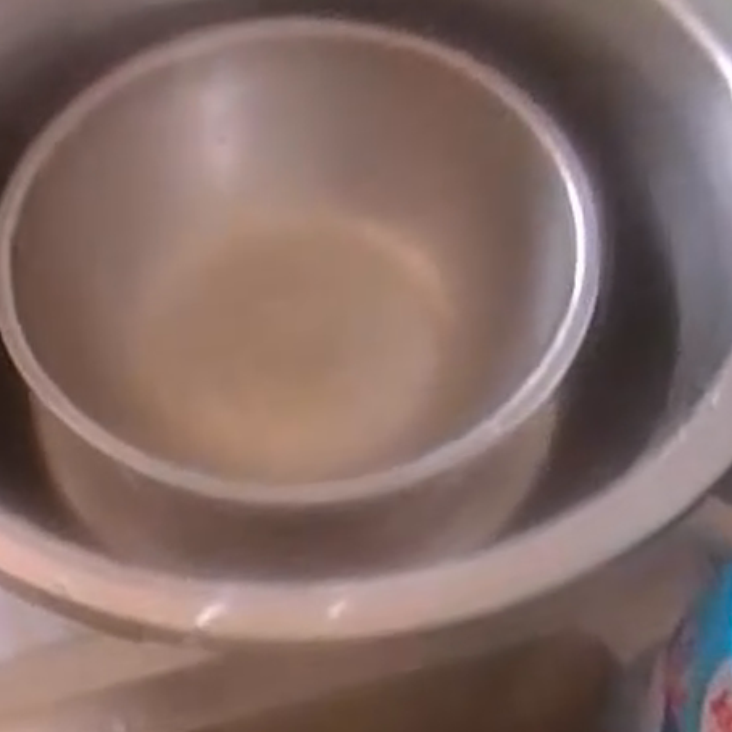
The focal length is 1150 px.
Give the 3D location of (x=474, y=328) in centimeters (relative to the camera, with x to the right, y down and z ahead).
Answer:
(4.5, -1.6, 50.6)

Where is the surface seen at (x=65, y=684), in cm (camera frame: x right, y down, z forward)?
(-11.4, 12.1, 41.8)

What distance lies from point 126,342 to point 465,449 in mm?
163

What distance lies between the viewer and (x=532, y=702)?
23.94 inches

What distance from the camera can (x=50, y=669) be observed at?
1.375 feet

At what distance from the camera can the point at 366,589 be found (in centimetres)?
30.3

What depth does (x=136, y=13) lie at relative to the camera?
510 millimetres

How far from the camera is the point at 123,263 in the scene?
1.559 feet

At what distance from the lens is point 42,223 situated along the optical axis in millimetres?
463

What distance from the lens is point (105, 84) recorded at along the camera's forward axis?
0.476 meters

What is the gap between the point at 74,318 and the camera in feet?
1.549

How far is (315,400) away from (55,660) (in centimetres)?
15.3

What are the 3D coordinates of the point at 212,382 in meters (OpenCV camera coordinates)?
(-0.066, 0.007, 0.485)

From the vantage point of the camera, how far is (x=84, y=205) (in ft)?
1.538
